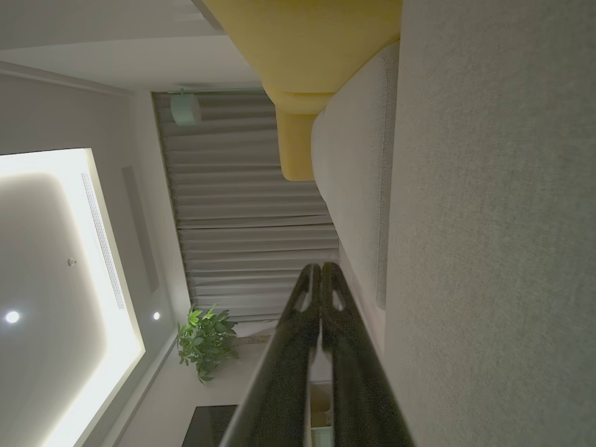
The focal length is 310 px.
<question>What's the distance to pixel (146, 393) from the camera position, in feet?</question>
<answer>10.4</answer>
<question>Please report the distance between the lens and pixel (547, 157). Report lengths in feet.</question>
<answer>0.4</answer>
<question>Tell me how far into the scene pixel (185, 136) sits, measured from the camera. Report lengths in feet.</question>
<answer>12.1</answer>
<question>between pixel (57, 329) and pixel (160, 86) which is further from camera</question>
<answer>pixel (160, 86)</answer>
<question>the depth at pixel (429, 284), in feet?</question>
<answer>0.8</answer>
